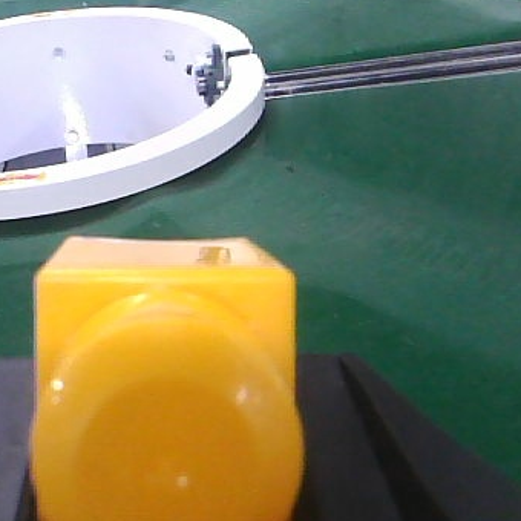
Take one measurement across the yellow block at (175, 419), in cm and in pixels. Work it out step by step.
Physical size ≈ 2.9 cm
Endpoints: (36, 419), (298, 419)
Apparent size = 298 - 36 = 262 px
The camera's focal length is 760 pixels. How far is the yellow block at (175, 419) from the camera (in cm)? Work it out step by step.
Depth = focal length * physical size / apparent size = 760 * 2.9 / 262 = 8.4 cm
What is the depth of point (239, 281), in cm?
9.4
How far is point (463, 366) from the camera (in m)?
0.498
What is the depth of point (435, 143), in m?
0.786
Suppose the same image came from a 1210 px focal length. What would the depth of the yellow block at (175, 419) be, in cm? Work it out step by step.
Depth = focal length * physical size / apparent size = 1210 * 2.9 / 262 = 13.4 cm
